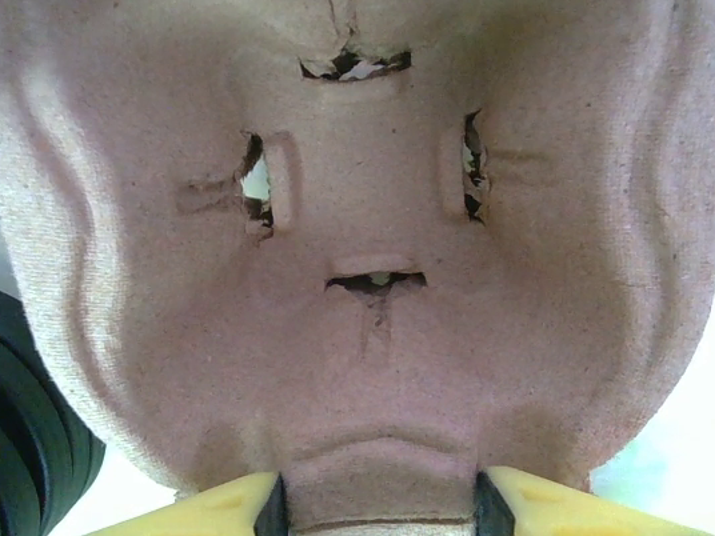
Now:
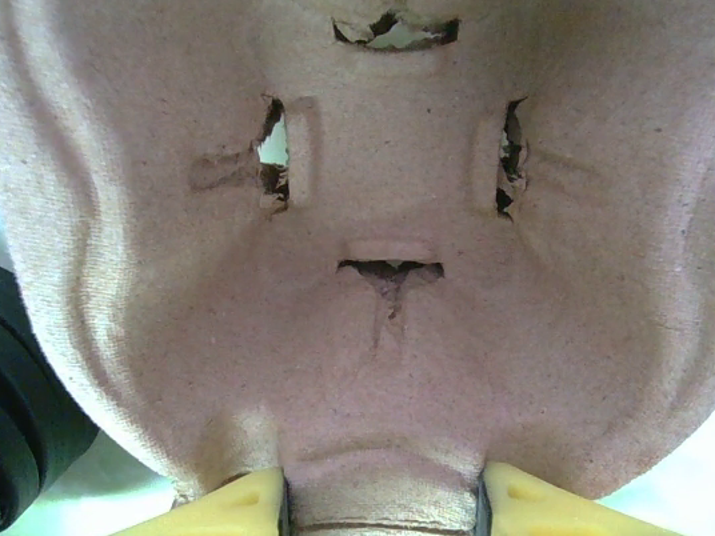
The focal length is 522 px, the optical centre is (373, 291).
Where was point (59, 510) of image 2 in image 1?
out of view
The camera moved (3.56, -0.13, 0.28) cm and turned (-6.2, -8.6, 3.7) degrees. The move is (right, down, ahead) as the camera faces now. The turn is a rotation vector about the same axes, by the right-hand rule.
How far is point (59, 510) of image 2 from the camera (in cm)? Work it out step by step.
Same point in image 1: out of view, so can't triangulate
Depth by eye ≈ 21.1 cm
